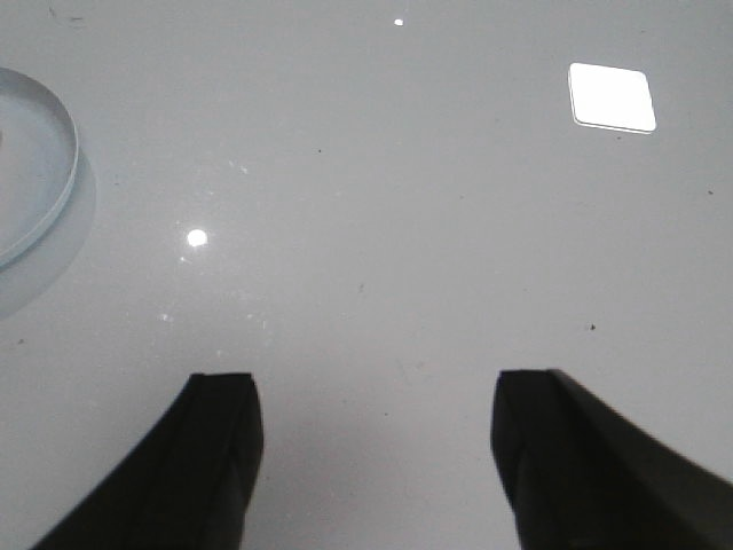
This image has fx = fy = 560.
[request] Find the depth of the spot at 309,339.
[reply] 34.3 centimetres
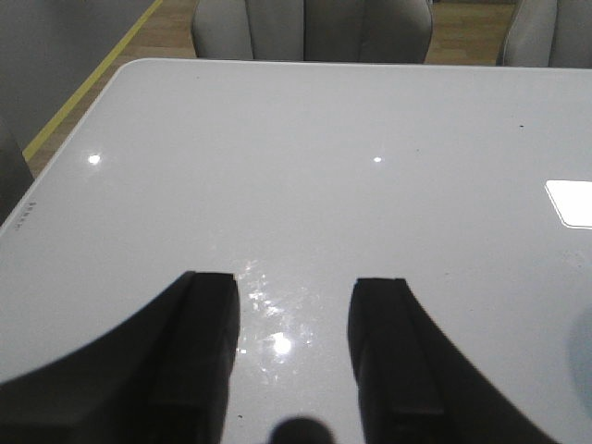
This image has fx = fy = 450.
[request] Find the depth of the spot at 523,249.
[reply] 46.7 centimetres
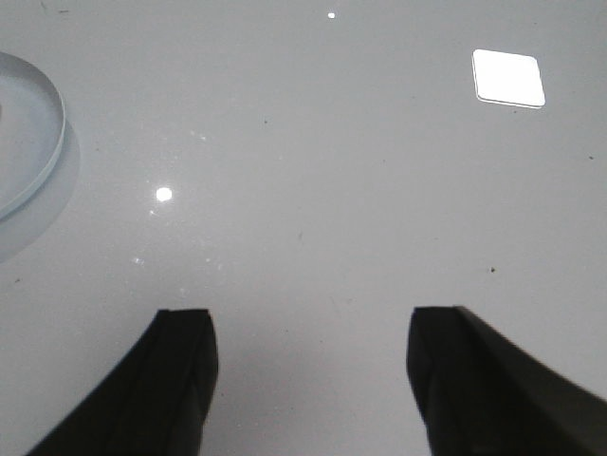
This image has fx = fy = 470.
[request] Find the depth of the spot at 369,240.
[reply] 36.6 centimetres
